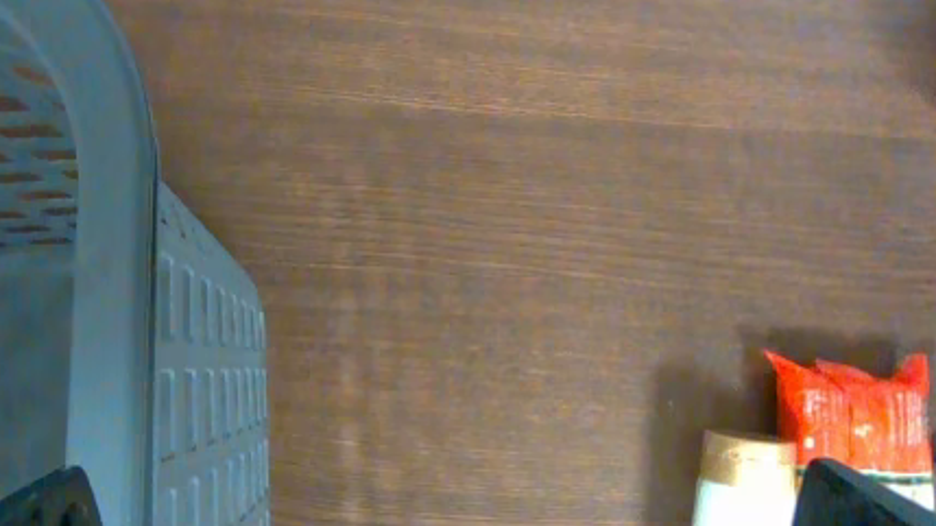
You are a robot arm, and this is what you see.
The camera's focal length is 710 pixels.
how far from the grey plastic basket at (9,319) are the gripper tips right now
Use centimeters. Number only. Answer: 43.1
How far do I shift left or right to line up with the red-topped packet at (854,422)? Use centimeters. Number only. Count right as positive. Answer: +21.7
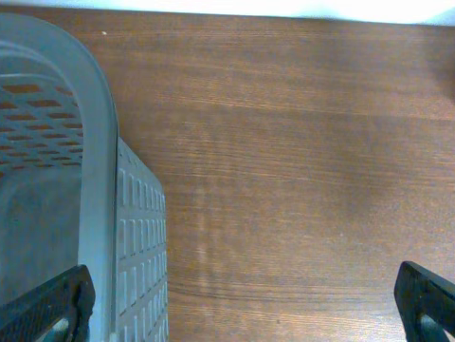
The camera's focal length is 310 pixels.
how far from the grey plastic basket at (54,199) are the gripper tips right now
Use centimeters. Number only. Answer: 43.0
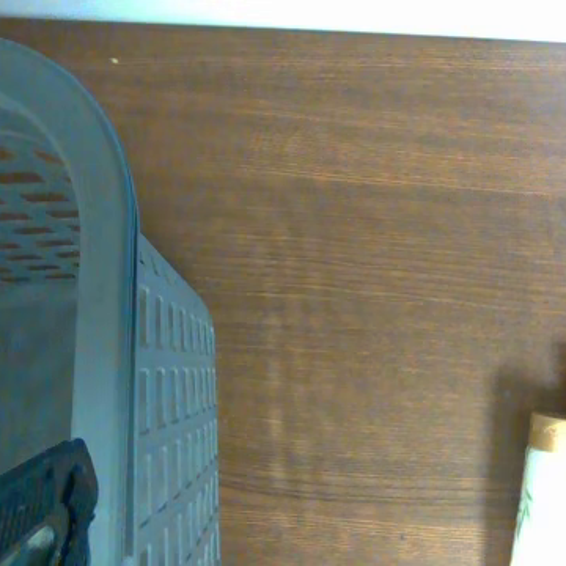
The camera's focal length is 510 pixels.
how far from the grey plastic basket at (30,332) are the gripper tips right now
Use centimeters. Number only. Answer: 43.1
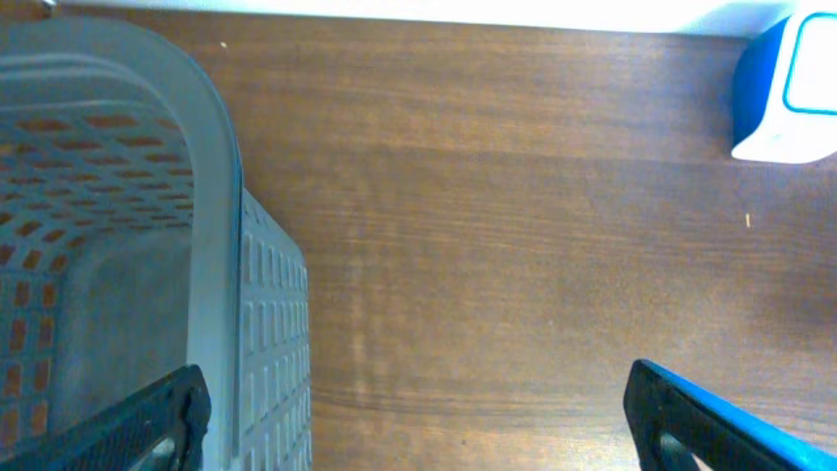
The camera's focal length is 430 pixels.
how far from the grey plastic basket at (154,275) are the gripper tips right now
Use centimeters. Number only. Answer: 42.8
